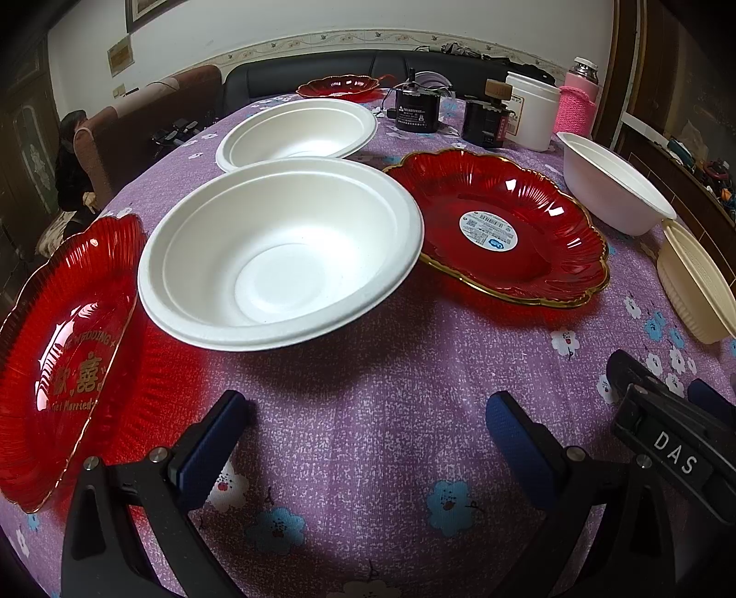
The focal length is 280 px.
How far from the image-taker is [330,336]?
0.130 meters

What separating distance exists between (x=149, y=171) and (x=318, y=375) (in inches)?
15.31

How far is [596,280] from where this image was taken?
0.400 ft

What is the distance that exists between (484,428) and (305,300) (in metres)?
0.102

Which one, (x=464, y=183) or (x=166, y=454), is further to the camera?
(x=464, y=183)

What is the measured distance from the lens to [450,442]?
10.0 cm

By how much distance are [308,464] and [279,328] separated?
0.056 m

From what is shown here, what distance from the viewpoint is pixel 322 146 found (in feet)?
0.737

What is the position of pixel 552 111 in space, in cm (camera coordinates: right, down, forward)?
(25.0, -26.8, 24.8)

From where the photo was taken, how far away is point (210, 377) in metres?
0.116

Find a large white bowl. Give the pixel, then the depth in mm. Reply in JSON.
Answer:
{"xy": [281, 253], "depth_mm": 156}

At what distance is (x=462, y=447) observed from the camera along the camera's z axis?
9.8 cm

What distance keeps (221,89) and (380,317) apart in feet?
5.592

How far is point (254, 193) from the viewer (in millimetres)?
150

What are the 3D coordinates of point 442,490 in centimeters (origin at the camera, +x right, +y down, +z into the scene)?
(2.8, 6.8, 8.9)

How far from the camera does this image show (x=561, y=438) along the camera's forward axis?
97mm

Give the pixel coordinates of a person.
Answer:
[71, 161]

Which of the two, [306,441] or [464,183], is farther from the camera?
[464,183]

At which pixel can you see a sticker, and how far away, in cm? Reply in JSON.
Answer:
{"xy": [501, 230], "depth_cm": 17.8}

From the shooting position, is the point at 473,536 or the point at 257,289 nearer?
the point at 473,536
